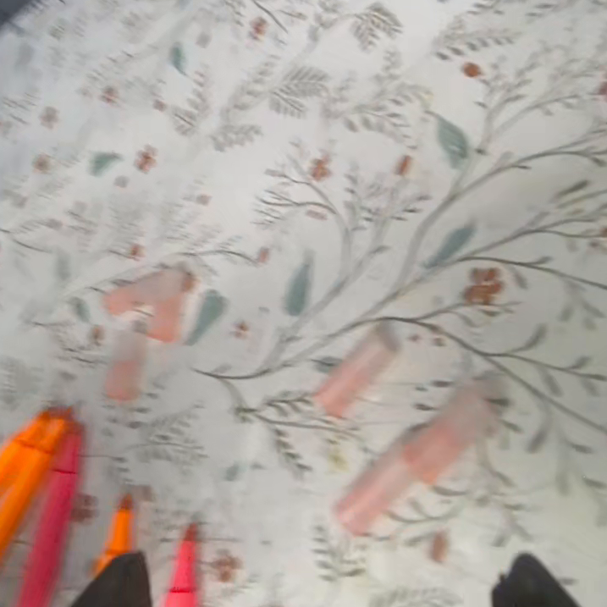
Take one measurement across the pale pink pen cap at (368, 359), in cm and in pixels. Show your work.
Actual span ~ 4.5 cm
Edges: (323, 409), (393, 332)
Span in the image = sqrt((393 - 323)**2 + (409 - 332)**2) = 104 px
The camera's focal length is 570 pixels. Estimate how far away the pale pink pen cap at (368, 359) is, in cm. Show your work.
Depth = focal length * actual span / span in the image = 570 * 4.5 / 104 = 24.7 cm
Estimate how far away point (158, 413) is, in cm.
30.3
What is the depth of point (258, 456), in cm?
26.2
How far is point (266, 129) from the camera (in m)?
0.320
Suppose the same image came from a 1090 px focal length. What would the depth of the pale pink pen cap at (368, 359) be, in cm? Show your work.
Depth = focal length * actual span / span in the image = 1090 * 4.5 / 104 = 47.2 cm
